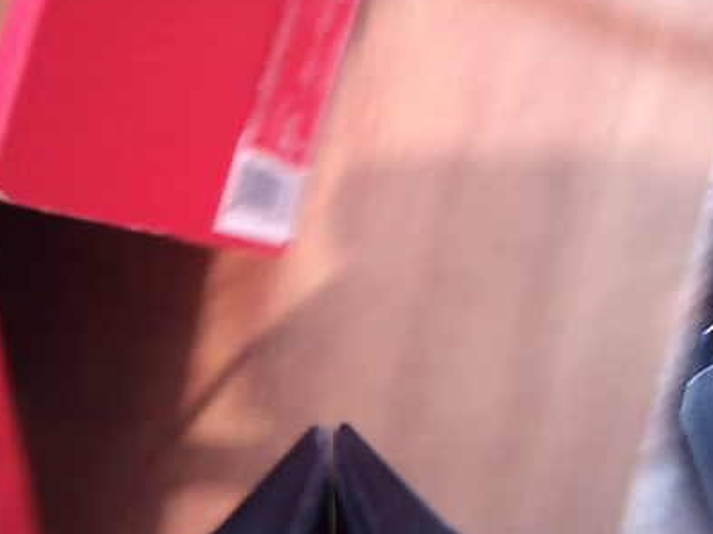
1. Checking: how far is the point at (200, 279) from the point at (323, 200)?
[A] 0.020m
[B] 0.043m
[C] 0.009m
B
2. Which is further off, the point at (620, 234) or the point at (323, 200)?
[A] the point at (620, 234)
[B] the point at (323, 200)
B
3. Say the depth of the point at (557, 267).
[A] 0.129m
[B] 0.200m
B
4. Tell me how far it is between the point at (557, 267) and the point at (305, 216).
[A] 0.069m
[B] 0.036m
A
